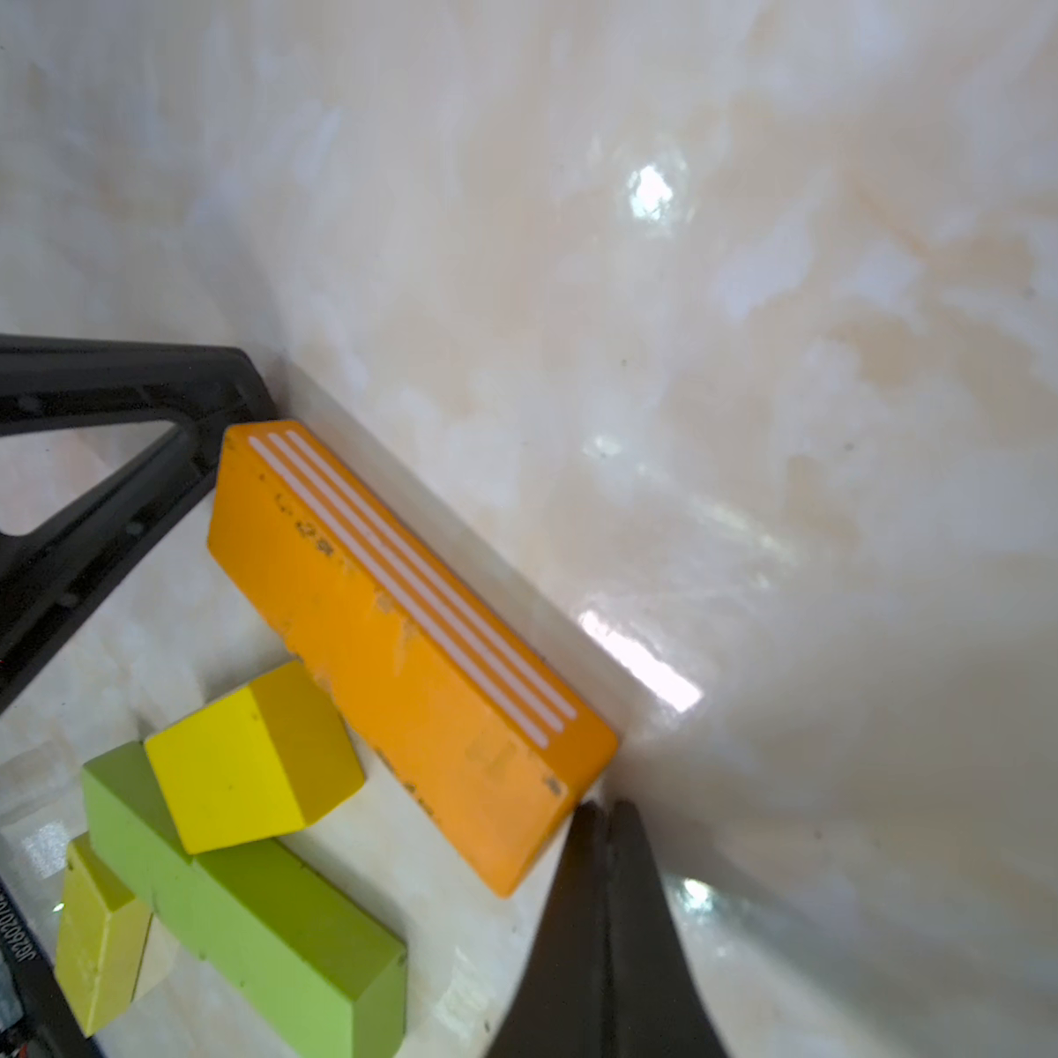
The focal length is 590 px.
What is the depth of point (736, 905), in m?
0.089
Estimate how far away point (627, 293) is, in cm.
8.2
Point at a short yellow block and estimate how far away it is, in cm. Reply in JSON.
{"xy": [255, 765], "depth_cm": 12.3}
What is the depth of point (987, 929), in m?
0.073
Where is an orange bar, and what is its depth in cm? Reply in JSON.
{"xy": [484, 733], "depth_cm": 8.5}
